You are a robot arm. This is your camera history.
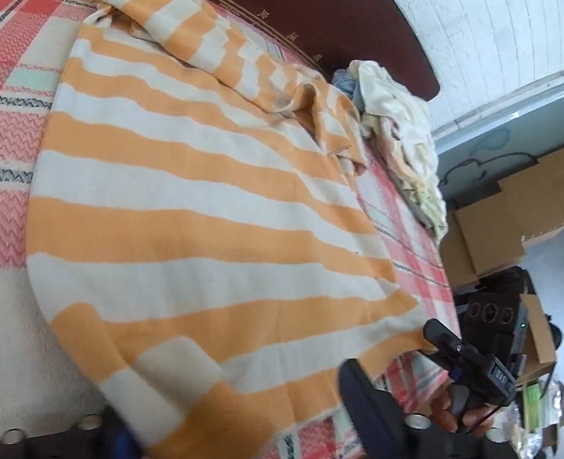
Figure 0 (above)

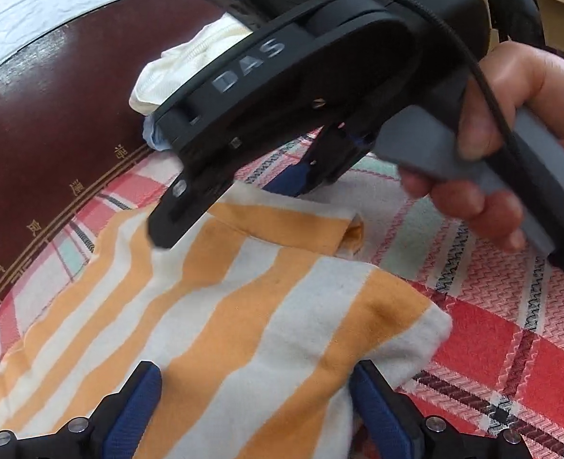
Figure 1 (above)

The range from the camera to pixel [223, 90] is 7 cm.
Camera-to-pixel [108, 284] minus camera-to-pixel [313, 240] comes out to 3 cm.
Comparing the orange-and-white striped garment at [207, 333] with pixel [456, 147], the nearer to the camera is pixel [456, 147].
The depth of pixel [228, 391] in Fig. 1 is 9 cm.
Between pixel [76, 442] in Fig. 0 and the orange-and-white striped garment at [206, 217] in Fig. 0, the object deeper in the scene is the orange-and-white striped garment at [206, 217] in Fig. 0.
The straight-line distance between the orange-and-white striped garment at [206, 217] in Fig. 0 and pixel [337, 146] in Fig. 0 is 24 cm.
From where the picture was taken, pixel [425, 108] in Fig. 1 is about 10 cm away.
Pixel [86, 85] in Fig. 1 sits 28 cm from the camera.
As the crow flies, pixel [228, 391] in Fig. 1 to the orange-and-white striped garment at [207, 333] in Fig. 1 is 3 cm.
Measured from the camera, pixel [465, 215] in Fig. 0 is 118 cm away.
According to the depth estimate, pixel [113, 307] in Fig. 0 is 9 cm from the camera.
